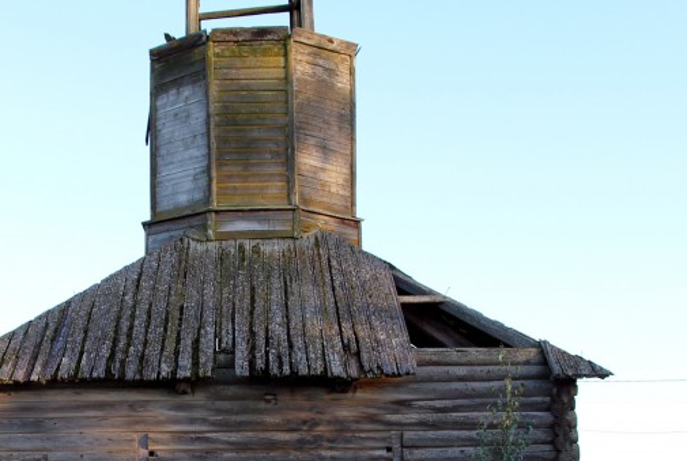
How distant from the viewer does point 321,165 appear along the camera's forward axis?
1804cm

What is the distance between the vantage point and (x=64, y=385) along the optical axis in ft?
46.4

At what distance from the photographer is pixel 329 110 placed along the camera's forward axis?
1835 centimetres

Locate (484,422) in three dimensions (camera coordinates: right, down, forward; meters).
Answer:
(1.80, 2.48, 14.40)

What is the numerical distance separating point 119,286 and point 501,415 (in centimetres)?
574

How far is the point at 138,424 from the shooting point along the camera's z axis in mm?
14073

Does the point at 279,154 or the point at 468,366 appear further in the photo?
the point at 279,154

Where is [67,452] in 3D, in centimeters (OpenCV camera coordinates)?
(-360, 290, 1396)

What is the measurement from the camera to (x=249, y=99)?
17.8 m

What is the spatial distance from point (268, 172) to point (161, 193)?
6.23 ft

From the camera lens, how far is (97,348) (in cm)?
1429

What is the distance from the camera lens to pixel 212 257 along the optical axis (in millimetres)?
16697

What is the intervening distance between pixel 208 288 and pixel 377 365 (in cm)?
303

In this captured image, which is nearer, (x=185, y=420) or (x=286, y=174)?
(x=185, y=420)

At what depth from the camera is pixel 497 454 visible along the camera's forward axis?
13.8 metres

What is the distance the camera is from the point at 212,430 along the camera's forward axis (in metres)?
14.2

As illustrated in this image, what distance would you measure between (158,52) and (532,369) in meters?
8.13

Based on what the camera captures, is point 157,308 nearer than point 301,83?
Yes

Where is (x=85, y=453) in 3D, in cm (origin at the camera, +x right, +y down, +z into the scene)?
(-336, 291, 1396)

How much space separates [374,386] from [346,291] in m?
1.81

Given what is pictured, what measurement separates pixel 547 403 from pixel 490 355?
3.15ft
